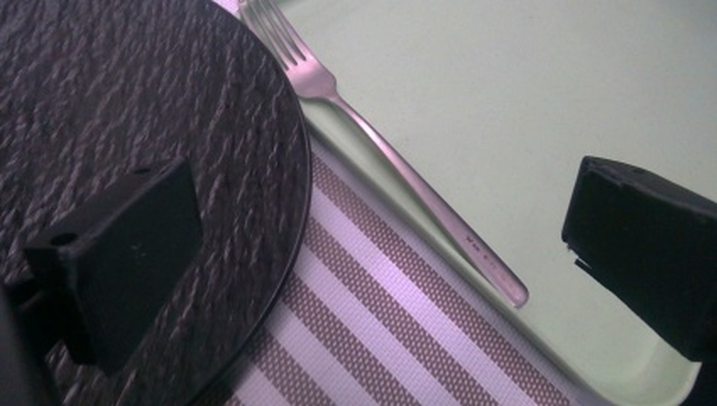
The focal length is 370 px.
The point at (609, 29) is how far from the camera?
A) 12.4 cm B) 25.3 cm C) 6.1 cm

B

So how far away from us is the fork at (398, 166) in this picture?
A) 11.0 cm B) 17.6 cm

B

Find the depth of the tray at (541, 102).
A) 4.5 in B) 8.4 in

B

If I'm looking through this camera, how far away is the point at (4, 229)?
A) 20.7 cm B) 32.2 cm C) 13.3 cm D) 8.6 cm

C

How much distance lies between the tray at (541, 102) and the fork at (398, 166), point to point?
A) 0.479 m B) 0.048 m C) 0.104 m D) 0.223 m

C

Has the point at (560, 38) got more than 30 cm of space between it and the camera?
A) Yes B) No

B

